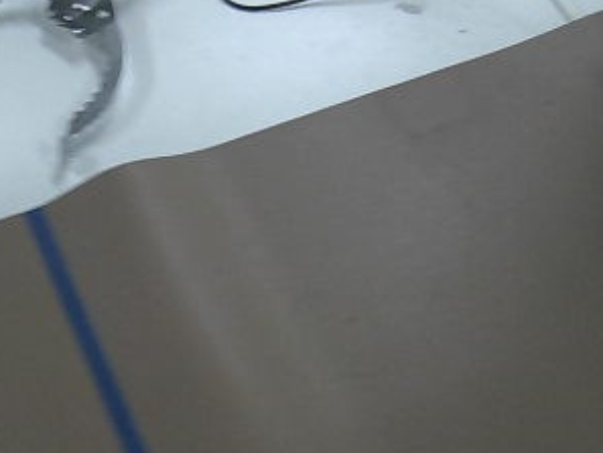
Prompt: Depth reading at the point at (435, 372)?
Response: 17.5 in

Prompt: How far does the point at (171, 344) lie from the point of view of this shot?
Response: 17.2 in

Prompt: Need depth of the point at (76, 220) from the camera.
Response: 18.3 in

